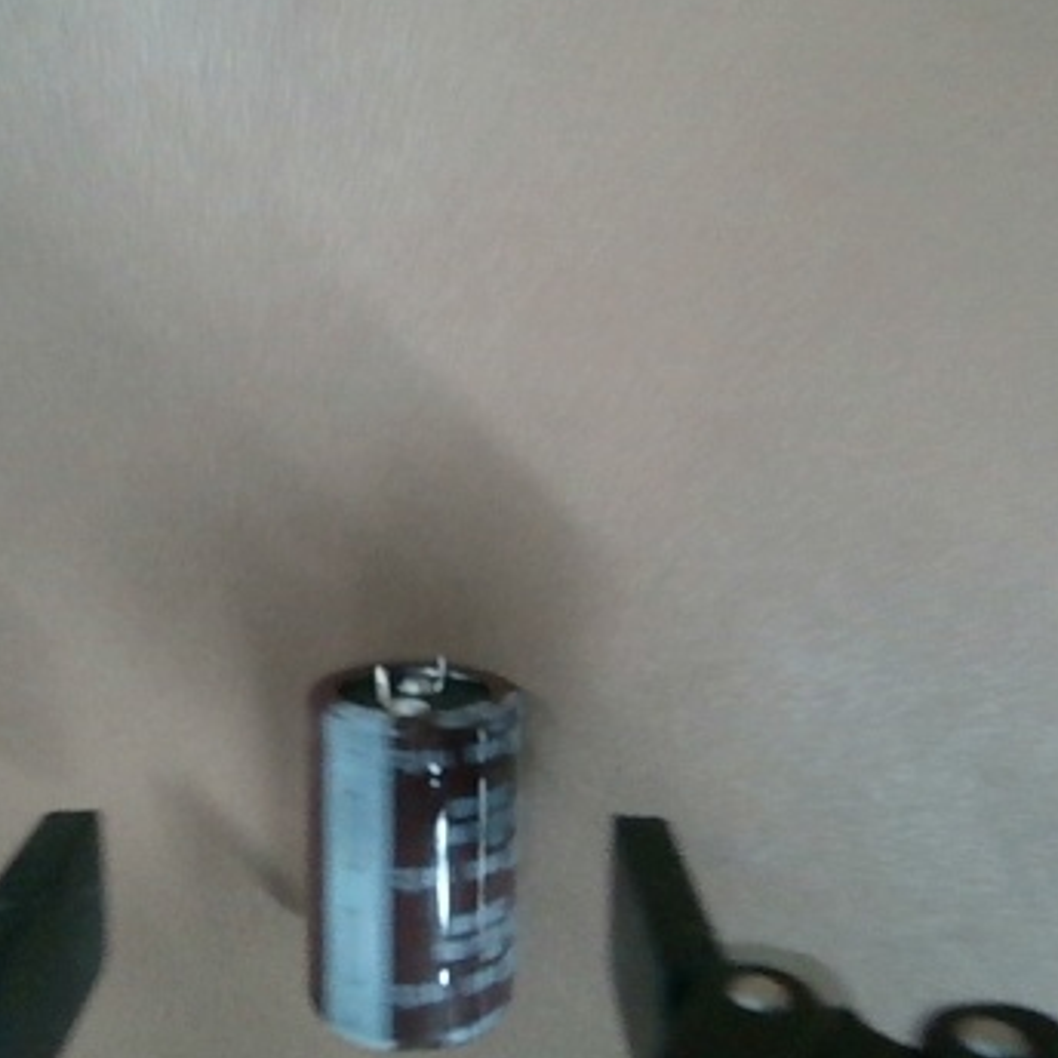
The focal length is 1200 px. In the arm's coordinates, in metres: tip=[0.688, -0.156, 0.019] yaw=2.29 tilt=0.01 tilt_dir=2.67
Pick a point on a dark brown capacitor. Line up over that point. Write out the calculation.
Dark brown capacitor: at (413, 758)
Going straight down, the gripper lands at: (353, 906)
Error right in the picture ≈ 0.009 m
Error up in the picture ≈ 0.023 m
Picture right, in the arm's axes = (cos(yaw), sin(yaw)) = (cos(2.29), sin(2.29)) = (-0.659, 0.752)
Picture up, in the arm's axes = (-sin(yaw), cos(yaw)) = (-0.752, -0.659)
Move = error right · picture right + error up · picture up = 0.009 · (-0.659, 0.752) + 0.023 · (-0.752, -0.659) = (-0.023, -0.008) m
Target = tip + move = (0.688, -0.156) + (-0.023, -0.008) = (0.665, -0.164) m
Distance to move = √((-0.023)² + (-0.008)²) = 0.024 m
Lined up to begin with (within 0.02 m)? 0.024 ≥ 0.02, so no
